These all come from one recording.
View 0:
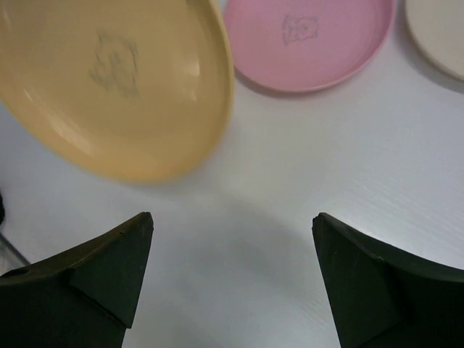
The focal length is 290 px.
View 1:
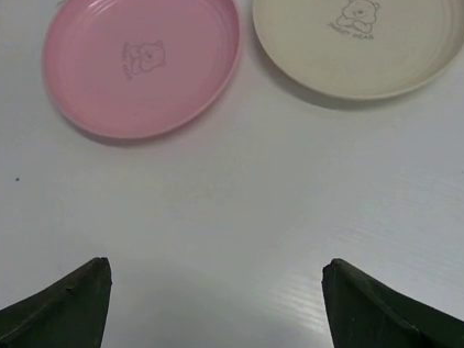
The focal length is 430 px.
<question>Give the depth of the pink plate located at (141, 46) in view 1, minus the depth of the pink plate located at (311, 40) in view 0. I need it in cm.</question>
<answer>9 cm.</answer>
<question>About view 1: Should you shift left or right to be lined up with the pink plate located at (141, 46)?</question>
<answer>Left.</answer>
